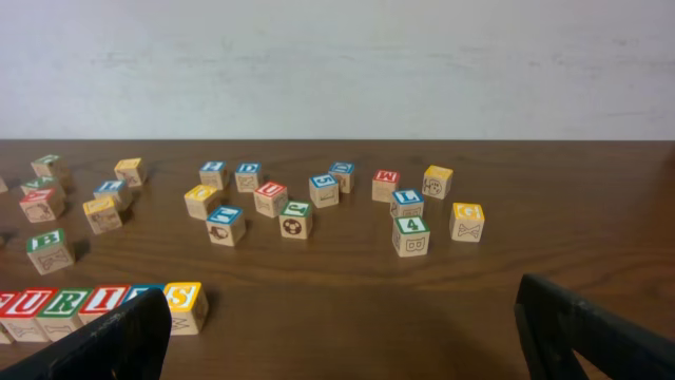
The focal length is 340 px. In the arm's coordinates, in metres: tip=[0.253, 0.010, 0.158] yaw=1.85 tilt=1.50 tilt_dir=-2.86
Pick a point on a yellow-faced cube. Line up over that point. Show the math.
Yellow-faced cube: at (101, 214)
Spot straight below the gripper: below the image
Error right in the image ~ -0.273 m
Error up in the image ~ 0.261 m
Image right, in the arm's axes = (cos(yaw), sin(yaw)) = (cos(1.85), sin(1.85)) = (-0.276, 0.961)
Image up, in the arm's axes = (-sin(yaw), cos(yaw)) = (-0.961, -0.276)
Move = error right * image right + error up * image up = -0.273 * (-0.276, 0.961) + 0.261 * (-0.961, -0.276) = (-0.175, -0.334) m
Target = tip + move = (0.253, 0.010) + (-0.175, -0.334) = (0.078, -0.324) m
Length of the move = sqrt((-0.175)**2 + (-0.334)**2) = 0.377 m
Lined up already (within 0.02 m)? 0.377 >= 0.02, so no
